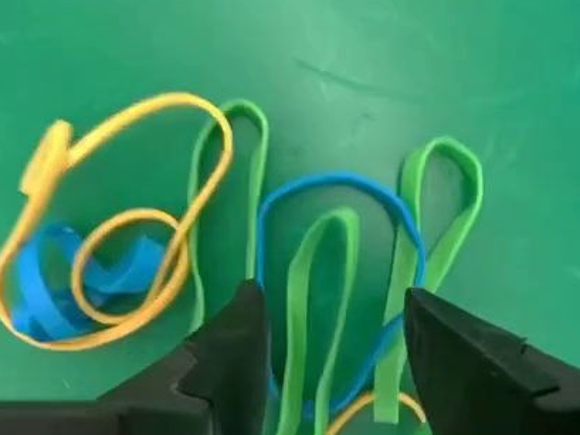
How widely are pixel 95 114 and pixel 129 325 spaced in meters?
0.059

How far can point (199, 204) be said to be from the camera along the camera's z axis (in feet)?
0.392

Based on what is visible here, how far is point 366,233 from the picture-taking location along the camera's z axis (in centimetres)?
12.8

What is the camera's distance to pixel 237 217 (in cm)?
12.8

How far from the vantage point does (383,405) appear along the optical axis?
127 mm

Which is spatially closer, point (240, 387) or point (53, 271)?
point (240, 387)

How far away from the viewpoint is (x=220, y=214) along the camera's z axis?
128mm

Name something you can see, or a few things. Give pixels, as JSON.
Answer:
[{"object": "loose bands", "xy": [248, 268]}]

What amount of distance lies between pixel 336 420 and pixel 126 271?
0.070m

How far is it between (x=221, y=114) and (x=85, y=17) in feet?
0.155

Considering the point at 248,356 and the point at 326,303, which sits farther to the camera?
the point at 326,303

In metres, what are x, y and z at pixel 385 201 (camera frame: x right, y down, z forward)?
(0.026, -0.004, 0.128)

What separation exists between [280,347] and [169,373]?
0.215ft

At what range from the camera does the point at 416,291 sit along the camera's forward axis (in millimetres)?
110

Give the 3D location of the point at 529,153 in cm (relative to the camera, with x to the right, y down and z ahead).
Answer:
(6.7, -1.8, 12.8)

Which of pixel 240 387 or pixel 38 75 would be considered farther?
pixel 38 75

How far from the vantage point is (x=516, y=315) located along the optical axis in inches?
5.04

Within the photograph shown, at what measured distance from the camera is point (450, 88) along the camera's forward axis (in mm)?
128
